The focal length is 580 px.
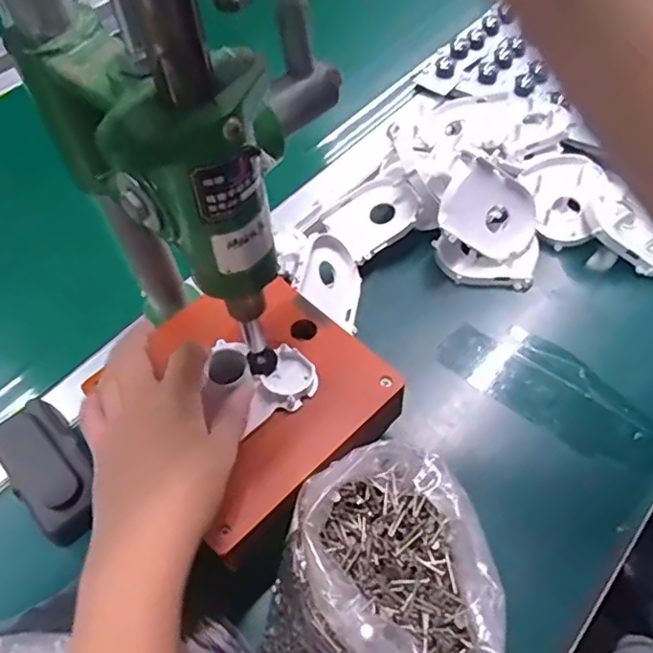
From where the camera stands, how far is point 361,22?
24.43 inches

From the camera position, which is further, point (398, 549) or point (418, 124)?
point (418, 124)

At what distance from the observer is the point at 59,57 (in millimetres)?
255

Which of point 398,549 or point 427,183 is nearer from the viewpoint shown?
point 398,549

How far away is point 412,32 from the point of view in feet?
2.012

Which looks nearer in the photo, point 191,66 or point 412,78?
point 191,66

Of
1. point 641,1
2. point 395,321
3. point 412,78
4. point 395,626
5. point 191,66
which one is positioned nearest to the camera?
point 191,66

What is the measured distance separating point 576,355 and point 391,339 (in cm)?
14.3

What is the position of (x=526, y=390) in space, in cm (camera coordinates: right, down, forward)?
(14.9, 4.8, 43.4)

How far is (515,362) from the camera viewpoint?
0.446 meters

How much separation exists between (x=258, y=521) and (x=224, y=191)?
19.0 centimetres

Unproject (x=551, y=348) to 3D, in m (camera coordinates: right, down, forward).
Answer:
(0.174, 0.017, 0.451)

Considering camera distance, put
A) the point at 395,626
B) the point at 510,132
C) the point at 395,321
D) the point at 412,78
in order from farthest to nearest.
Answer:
the point at 412,78 > the point at 510,132 > the point at 395,321 > the point at 395,626

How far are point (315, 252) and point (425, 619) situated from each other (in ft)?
0.923

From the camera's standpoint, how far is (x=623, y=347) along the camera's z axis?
0.457 m

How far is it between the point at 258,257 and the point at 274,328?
5.16 inches

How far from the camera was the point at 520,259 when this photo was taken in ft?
1.615

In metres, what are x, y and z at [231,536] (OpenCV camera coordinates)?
(-0.052, 0.115, 0.319)

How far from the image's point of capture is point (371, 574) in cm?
29.6

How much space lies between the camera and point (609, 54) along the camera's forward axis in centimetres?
25.6

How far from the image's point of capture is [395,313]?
47.7 centimetres

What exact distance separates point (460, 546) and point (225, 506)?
0.129 meters

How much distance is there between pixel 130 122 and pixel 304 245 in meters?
0.260
